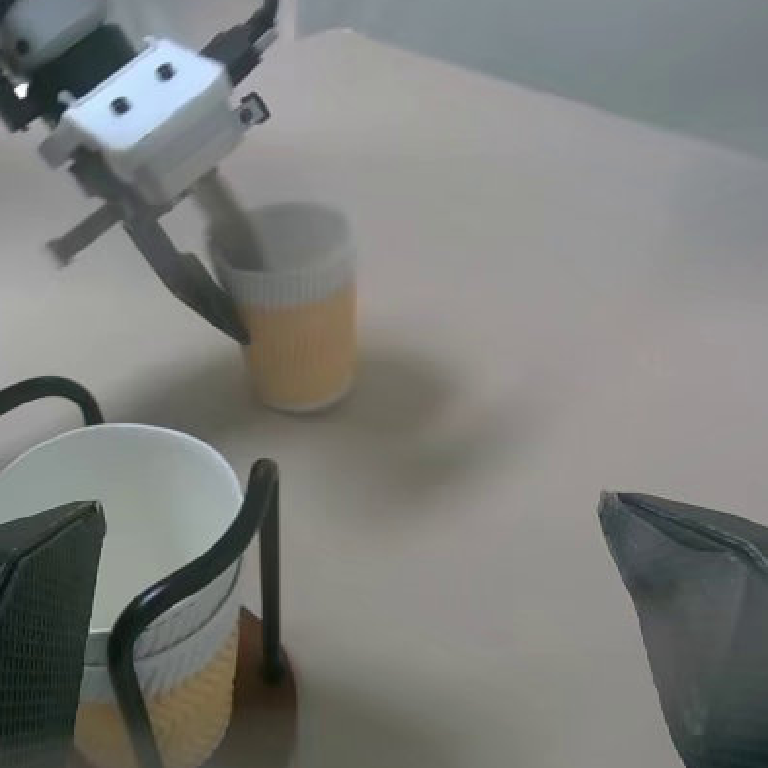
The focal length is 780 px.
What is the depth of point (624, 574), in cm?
9.5
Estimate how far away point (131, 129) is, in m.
0.27
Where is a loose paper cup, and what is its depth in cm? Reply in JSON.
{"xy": [299, 308], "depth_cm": 34.9}
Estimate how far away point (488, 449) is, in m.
0.40
